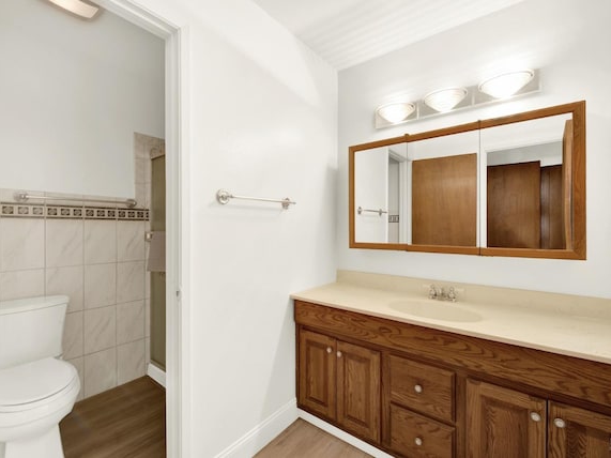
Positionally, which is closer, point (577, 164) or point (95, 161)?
point (577, 164)

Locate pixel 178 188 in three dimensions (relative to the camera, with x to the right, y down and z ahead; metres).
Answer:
(-0.57, -0.18, 1.27)

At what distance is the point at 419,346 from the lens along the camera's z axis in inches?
54.6

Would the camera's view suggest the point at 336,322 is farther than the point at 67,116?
No

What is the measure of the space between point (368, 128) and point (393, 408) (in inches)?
71.5

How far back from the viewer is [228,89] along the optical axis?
1461 millimetres

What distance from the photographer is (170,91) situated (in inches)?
50.6

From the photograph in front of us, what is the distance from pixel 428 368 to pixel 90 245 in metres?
2.35

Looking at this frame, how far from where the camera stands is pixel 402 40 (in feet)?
6.33

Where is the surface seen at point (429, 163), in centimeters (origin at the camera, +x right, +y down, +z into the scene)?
(79, -42, 182)

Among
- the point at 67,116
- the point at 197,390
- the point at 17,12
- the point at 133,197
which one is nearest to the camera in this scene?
the point at 197,390

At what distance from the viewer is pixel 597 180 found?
141 cm

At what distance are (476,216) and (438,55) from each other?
109cm

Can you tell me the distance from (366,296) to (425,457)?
0.83 m

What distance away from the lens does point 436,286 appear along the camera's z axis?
1.83m

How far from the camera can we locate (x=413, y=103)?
76.4 inches

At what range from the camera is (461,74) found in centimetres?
178

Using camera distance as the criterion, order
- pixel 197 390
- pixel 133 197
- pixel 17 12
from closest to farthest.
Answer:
1. pixel 197 390
2. pixel 17 12
3. pixel 133 197

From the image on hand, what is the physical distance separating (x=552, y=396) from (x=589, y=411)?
101mm

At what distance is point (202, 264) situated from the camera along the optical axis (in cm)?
135

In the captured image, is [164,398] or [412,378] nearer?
[412,378]

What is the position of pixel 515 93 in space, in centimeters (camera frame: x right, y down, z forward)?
(117, -75, 160)

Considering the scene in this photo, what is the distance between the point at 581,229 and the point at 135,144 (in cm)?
294
